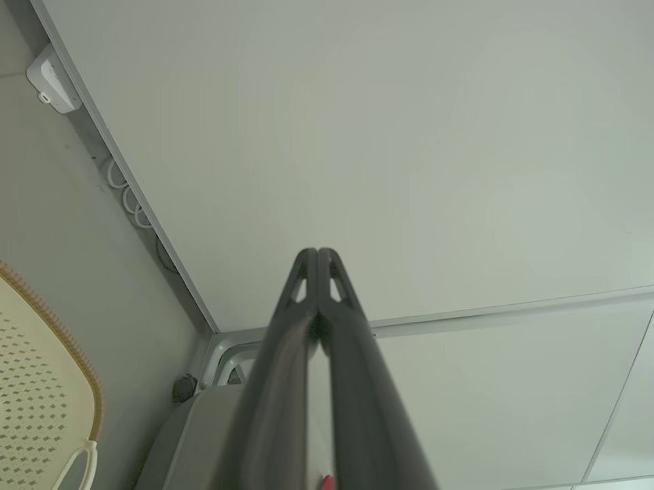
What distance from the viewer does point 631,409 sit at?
1.07 m

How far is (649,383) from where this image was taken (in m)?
0.98

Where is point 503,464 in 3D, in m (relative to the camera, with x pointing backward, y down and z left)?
(-1.359, 0.907, -0.725)

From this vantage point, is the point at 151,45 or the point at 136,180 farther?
the point at 136,180

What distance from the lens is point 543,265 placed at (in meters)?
0.77

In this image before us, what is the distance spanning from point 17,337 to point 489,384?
3.769 feet

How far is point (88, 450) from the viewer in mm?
393

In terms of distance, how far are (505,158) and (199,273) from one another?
0.72 m

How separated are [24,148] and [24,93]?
0.323 feet

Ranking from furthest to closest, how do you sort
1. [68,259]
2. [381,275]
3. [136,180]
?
[381,275]
[136,180]
[68,259]

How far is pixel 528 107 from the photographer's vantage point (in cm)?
57.4

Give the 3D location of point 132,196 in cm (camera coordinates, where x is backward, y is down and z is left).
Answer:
(-76.2, -11.4, 45.4)

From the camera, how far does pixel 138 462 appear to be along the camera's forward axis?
66.7 cm

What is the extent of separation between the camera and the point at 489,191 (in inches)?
26.33

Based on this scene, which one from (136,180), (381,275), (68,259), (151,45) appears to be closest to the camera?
(151,45)

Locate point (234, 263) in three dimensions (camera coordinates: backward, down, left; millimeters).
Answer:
(-793, 45, 221)

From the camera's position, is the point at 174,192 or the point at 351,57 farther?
the point at 174,192

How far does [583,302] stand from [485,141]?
1.766 feet

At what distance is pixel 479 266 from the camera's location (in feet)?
2.56

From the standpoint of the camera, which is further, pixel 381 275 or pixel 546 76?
pixel 381 275

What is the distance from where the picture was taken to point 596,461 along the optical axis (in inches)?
51.35

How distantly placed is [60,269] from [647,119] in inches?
42.74

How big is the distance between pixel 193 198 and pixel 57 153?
24.5cm
